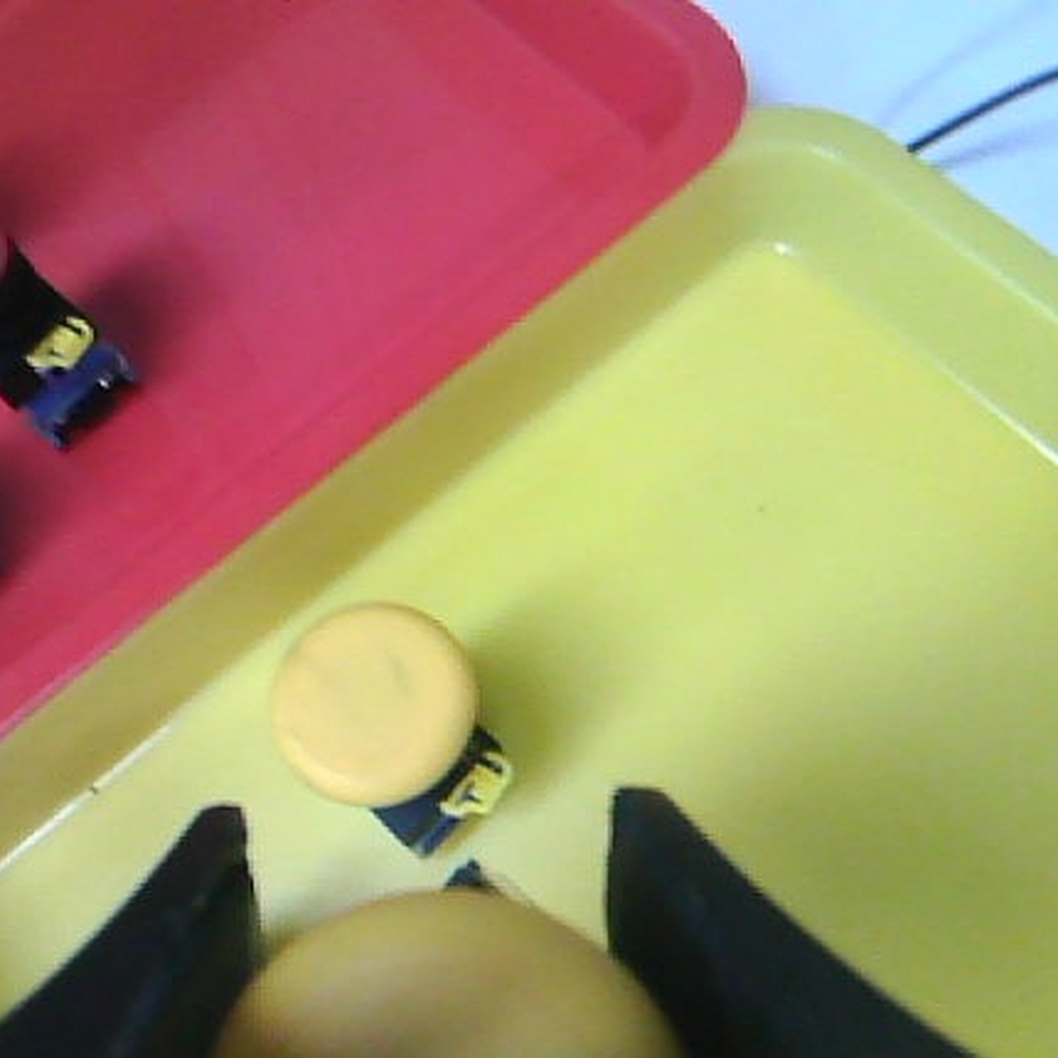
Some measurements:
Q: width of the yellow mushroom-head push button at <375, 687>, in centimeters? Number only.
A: 3.6
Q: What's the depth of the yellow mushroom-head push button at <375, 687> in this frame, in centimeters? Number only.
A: 21.8
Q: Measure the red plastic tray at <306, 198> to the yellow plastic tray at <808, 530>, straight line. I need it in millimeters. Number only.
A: 169
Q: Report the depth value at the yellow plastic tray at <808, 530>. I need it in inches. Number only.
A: 11.5
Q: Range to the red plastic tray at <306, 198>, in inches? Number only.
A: 13.8
